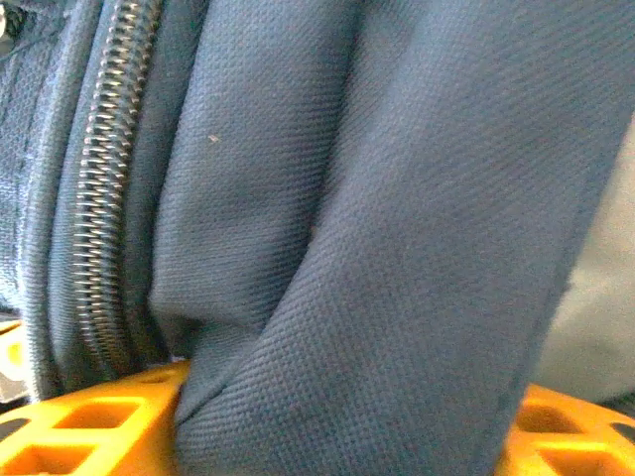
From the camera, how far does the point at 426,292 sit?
0.06 m

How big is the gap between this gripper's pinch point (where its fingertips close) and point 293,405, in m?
0.03

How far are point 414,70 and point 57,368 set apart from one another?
3.56 inches

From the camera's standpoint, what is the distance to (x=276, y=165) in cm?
7.0

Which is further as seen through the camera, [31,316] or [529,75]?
[31,316]

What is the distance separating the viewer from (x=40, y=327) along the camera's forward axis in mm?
79

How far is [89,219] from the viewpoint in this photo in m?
0.07

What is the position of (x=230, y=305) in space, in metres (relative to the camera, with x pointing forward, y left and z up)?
(0.071, 0.016, -0.013)

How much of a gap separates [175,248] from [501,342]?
0.194ft

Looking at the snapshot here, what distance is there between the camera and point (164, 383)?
0.253ft

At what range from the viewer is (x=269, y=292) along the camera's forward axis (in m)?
0.07

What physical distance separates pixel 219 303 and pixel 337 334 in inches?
0.94

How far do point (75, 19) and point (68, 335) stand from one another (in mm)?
62

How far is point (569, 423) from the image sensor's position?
64 mm

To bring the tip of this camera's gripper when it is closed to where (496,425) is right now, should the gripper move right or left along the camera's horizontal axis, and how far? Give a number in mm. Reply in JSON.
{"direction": "right", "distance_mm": 27}

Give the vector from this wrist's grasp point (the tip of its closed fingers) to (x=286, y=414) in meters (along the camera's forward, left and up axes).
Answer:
(-0.032, 0.006, 0.008)

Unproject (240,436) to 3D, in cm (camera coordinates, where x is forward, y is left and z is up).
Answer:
(6.2, 1.3, -3.2)

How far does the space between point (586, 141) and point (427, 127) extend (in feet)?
0.08

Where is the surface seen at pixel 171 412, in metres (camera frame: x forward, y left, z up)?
(0.071, 0.027, -0.032)

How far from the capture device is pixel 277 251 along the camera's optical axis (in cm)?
7.1

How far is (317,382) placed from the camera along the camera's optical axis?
61mm

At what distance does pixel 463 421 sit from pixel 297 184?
0.05 m
